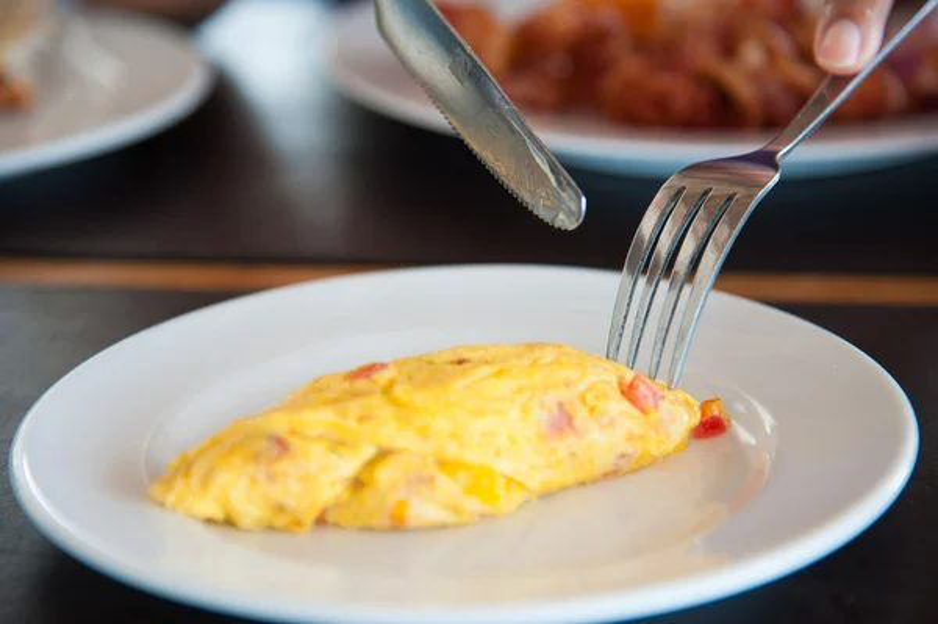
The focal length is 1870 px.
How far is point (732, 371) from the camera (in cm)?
49.9
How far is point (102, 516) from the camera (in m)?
0.419
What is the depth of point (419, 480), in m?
0.429
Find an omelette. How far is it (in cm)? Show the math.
Location: (432, 443)
Endpoints: (150, 490), (718, 401)
Size in the image = √((718 − 150)² + (490 − 401)²) = 575 px
True size ≈ 13.4 cm
Distance = focal length × true size / size in the image = 1870 × 13.4 / 575 = 43.6 cm
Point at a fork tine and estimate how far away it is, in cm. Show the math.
Location: (710, 274)
Endpoints: (668, 383), (773, 182)
Size in the image = √((773 − 668)² + (383 − 182)²) = 227 px
True size ≈ 5.9 cm
Distance = focal length × true size / size in the image = 1870 × 5.9 / 227 = 48.6 cm
